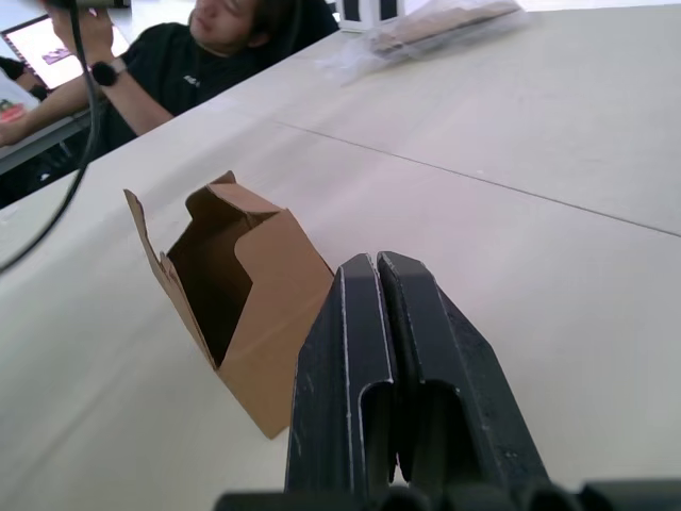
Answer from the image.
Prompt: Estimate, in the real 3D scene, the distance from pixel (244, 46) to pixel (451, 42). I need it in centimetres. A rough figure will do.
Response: 53 centimetres.

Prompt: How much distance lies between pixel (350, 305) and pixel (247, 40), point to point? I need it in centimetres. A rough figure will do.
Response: 96 centimetres.

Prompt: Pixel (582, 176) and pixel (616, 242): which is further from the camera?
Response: Pixel (582, 176).

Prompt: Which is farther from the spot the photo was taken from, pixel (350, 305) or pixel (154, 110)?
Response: Pixel (154, 110).

